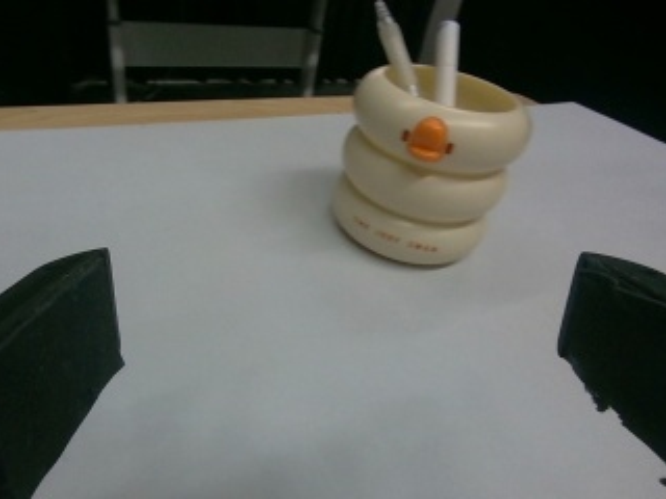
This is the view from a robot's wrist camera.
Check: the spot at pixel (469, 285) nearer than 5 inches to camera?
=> No
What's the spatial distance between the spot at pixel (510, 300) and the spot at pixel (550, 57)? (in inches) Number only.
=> 47.1
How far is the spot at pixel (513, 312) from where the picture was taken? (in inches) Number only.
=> 10.8
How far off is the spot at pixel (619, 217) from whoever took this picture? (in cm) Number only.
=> 40.4
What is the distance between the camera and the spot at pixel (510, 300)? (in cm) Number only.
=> 28.2
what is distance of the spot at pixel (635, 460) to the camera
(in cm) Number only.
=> 21.0
